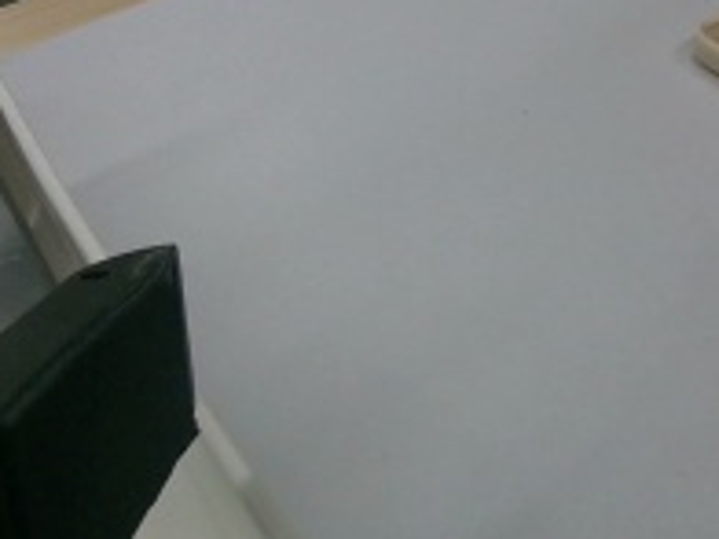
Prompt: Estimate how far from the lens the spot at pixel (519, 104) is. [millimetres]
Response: Roughly 328 millimetres.

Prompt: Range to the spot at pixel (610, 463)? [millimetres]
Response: Roughly 211 millimetres.

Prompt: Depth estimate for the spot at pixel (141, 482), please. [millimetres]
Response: Roughly 88 millimetres.

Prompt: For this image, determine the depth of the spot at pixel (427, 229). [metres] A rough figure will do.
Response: Roughly 0.28 metres.

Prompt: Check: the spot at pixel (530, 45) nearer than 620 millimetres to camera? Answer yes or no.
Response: Yes.

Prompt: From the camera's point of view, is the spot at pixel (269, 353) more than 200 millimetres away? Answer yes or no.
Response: Yes.

